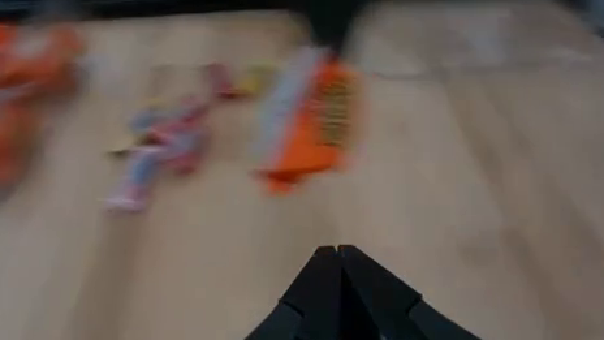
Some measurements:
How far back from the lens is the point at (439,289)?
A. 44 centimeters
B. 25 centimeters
B

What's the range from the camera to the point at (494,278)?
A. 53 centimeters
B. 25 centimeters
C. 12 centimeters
B

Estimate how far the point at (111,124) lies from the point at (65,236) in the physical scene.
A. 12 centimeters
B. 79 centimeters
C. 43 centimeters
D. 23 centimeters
A

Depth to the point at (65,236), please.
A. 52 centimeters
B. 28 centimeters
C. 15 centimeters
B

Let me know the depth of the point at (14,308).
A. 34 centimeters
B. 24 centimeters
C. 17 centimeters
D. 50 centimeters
B

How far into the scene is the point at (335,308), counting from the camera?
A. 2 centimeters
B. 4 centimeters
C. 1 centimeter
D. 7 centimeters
D

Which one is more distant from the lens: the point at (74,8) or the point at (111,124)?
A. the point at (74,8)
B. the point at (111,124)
A

